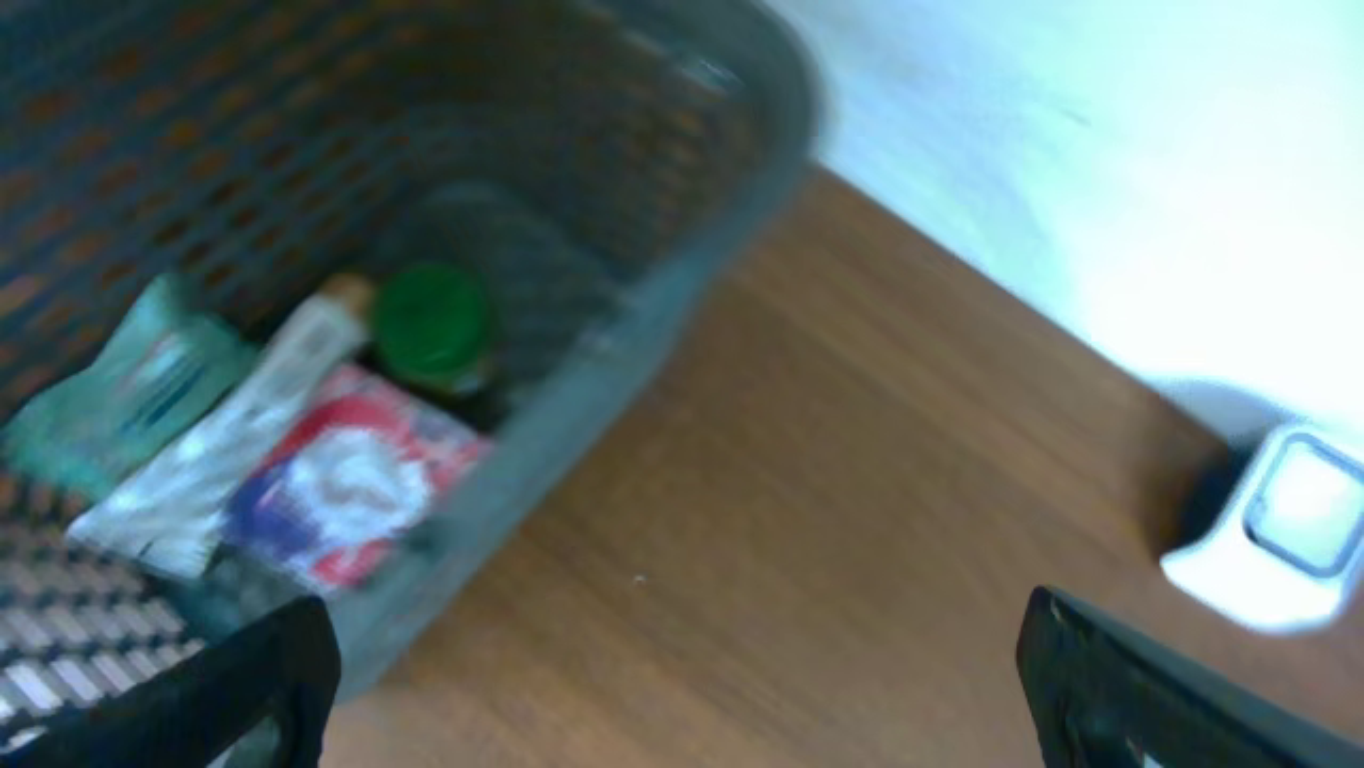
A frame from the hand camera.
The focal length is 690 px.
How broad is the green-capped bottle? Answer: 71 mm.
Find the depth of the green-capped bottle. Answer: 422 mm.
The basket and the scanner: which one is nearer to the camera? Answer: The basket.
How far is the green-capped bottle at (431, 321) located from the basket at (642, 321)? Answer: 222 mm.
